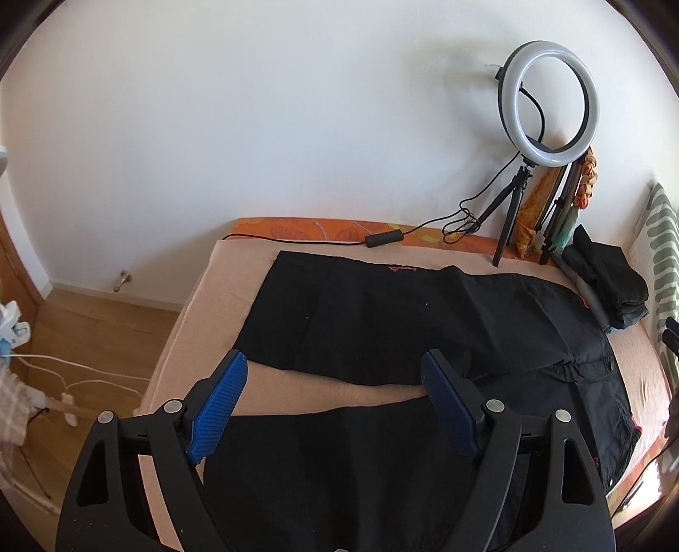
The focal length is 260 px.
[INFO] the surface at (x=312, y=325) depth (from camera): 32.2 cm.
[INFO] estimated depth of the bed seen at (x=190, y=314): 32.6 cm.
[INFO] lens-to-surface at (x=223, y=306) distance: 34.1 cm.
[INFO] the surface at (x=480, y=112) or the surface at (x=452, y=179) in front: The surface at (x=480, y=112).
